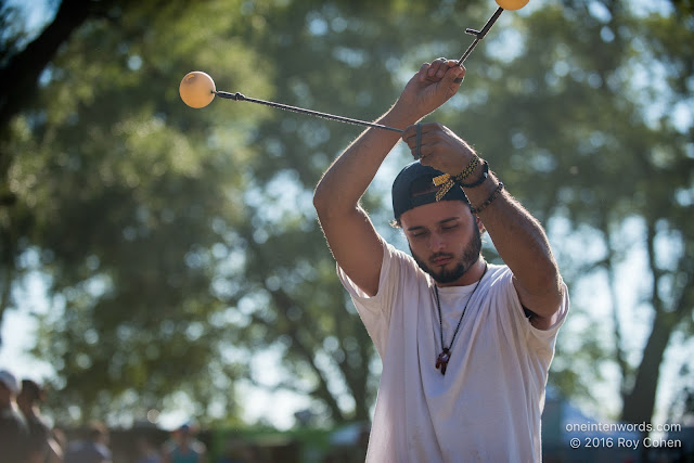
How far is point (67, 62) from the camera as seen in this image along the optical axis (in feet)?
32.3

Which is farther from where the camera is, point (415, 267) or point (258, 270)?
point (258, 270)

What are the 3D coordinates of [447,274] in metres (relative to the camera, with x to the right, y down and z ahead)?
(0.36, 0.16, 2.57)

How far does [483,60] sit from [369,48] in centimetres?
349

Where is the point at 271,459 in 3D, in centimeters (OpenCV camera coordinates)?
(-190, 576, 1797)

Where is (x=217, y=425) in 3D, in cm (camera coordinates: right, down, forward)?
(-429, 643, 2355)

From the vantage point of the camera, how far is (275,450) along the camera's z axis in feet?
59.5

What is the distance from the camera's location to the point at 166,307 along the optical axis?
54.5 feet

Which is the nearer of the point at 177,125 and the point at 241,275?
the point at 177,125

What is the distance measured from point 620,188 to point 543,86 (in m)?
3.23

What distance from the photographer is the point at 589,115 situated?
16141mm

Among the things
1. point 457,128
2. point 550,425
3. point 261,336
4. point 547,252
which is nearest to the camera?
point 547,252

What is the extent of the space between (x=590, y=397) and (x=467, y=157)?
23708mm

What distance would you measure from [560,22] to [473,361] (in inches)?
583

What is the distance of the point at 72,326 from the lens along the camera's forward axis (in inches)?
750

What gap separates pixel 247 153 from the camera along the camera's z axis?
16.4 m

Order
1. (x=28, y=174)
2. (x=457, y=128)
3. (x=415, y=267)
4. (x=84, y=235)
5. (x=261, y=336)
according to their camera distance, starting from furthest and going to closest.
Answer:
(x=261, y=336)
(x=457, y=128)
(x=84, y=235)
(x=28, y=174)
(x=415, y=267)

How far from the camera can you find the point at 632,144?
1517 centimetres

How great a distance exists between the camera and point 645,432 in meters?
12.2

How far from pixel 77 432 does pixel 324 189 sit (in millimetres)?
19469

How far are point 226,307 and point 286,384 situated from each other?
4401 millimetres

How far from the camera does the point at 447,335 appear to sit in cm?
256
